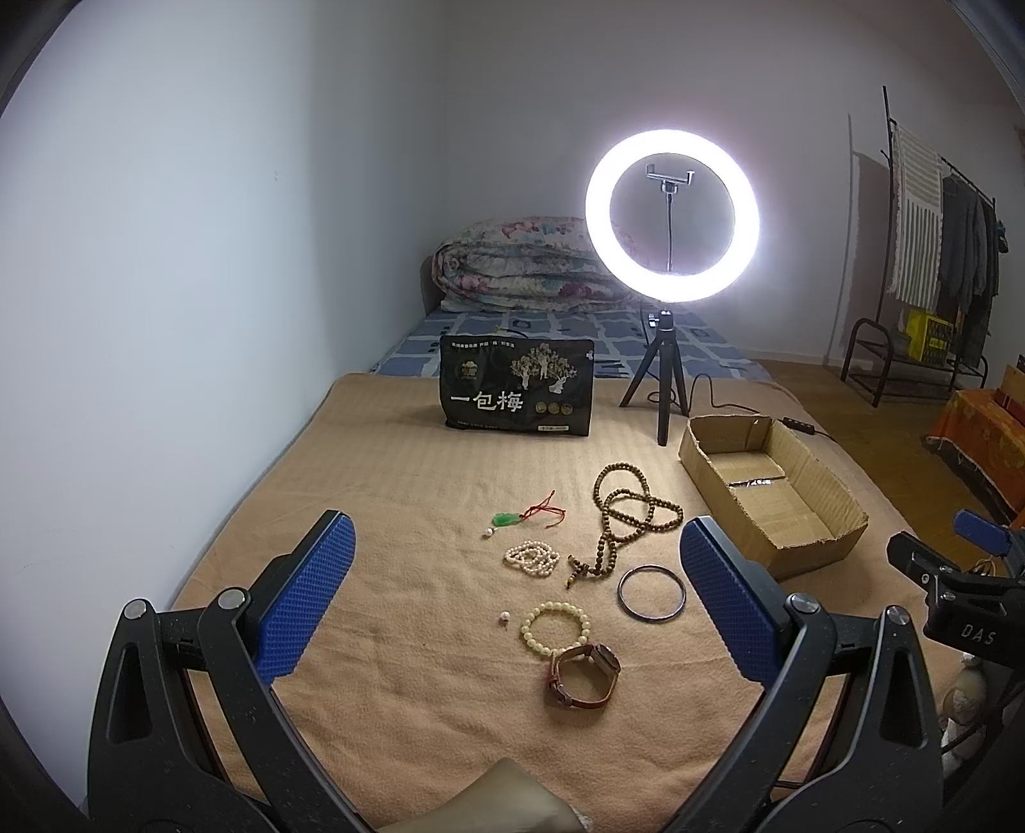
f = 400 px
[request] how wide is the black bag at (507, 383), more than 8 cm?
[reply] Yep
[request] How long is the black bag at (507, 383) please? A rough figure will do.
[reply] 23 cm
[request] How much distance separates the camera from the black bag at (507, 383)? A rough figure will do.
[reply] 60 cm
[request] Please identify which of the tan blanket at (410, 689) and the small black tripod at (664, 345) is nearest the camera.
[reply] The tan blanket
